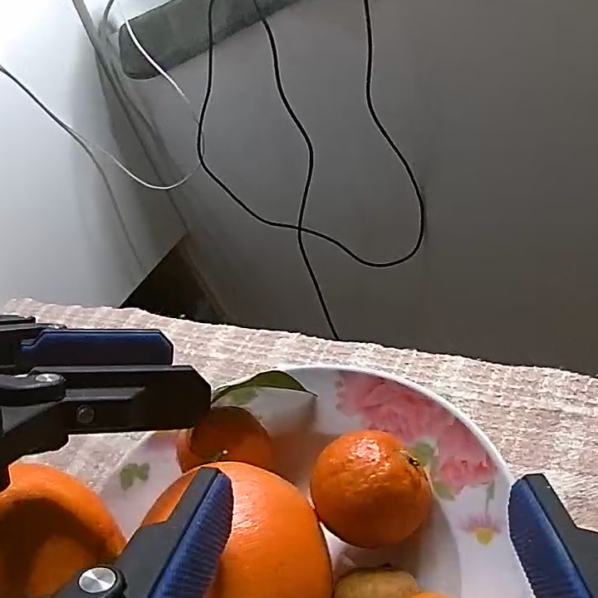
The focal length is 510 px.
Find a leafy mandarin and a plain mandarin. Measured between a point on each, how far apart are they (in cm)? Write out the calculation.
Leafy mandarin: at (227, 439), depth ≈ 17.6 cm
Plain mandarin: at (372, 489), depth ≈ 14.8 cm
Gap across the image ≈ 5.2 cm
Depth gap = 17.6 - 14.8 = 2.8 cm
Straight-line distance = sqrt(gap across the image^2 + depth gap^2) = sqrt(5.2^2 + 2.8^2) = 5.9 cm
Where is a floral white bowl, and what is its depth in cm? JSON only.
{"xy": [480, 489], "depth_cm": 15.5}
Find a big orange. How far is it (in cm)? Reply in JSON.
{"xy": [256, 589], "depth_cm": 12.0}
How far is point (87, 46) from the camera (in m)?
0.498
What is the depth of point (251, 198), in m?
0.592
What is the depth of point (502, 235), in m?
0.505
